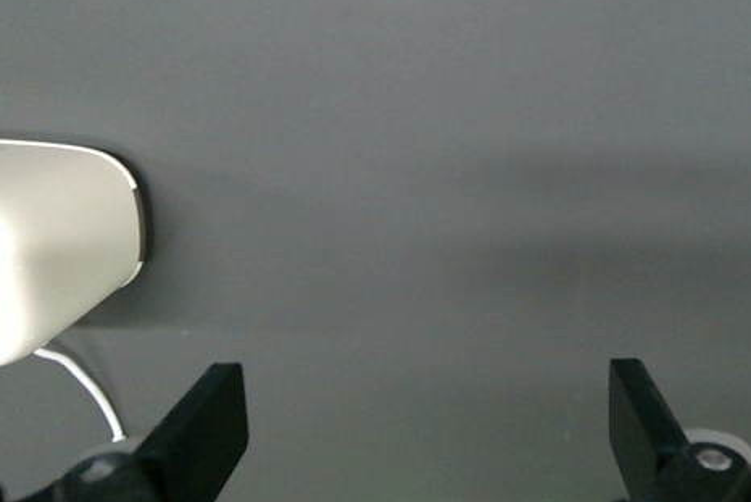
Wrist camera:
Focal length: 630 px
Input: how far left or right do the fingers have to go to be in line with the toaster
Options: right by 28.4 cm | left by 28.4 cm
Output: left by 28.4 cm
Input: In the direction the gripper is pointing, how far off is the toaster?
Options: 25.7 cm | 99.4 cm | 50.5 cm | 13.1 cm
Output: 25.7 cm
